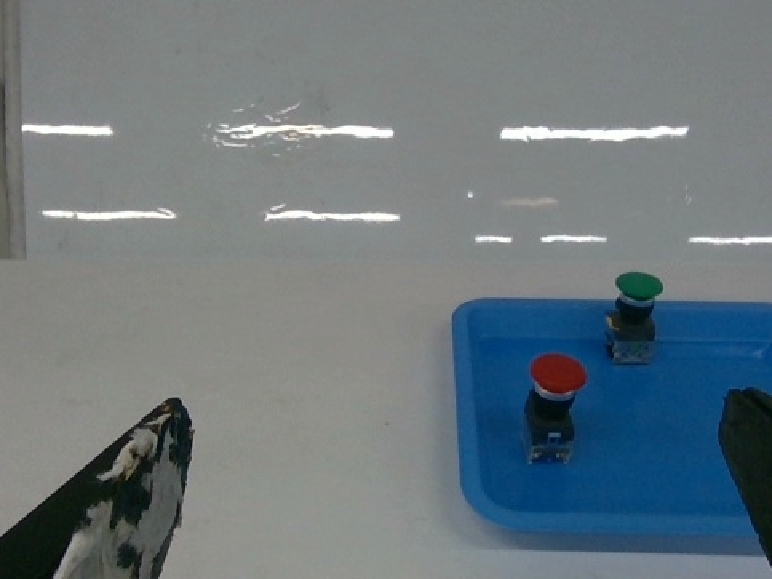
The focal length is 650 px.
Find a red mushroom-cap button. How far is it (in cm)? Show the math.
Position in the image: (558, 373)
Edge pixels: (531, 375), (585, 375)
Size in pixels = 585 - 531 = 54 px
True size: about 3.6 cm
Depth = focal length * true size / size in pixels = 650 * 3.6 / 54 = 43.3 cm
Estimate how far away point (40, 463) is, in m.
0.472
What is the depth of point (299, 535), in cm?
41.0
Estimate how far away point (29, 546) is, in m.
0.068
